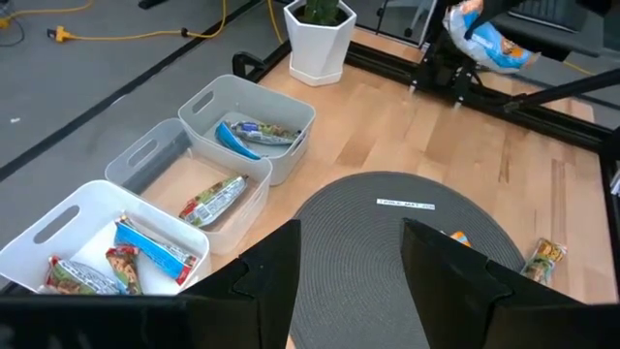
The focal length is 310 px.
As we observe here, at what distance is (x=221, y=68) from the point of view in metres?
2.177

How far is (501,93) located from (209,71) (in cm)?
191.3

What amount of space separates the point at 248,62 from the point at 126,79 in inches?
68.93

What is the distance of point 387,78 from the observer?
2.445ft

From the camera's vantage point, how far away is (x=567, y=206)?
0.553 meters

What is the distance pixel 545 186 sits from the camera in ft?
1.895

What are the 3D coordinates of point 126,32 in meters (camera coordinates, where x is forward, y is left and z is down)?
(2.367, 1.424, -1.108)

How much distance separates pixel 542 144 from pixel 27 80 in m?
2.662

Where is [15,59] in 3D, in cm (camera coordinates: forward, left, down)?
(205.4, 196.4, -78.0)

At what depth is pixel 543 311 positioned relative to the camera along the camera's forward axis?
0.146 feet

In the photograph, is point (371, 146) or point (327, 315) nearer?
point (327, 315)

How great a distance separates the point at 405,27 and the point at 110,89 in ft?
7.823

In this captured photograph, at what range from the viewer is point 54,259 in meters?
0.384

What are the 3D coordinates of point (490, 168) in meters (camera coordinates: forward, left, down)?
(0.594, -0.340, -0.018)

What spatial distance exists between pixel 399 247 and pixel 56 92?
7.574ft

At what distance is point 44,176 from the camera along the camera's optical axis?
151.8cm

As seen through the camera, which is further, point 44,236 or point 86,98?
point 86,98

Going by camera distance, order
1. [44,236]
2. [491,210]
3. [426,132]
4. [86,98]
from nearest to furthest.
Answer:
[44,236] < [491,210] < [426,132] < [86,98]

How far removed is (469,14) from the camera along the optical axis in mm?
284

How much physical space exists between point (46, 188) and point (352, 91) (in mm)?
1585

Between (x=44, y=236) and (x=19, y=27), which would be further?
(x=19, y=27)

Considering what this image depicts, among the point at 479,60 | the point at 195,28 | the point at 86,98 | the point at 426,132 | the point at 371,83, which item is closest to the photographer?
the point at 479,60

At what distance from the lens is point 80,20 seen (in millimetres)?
2408
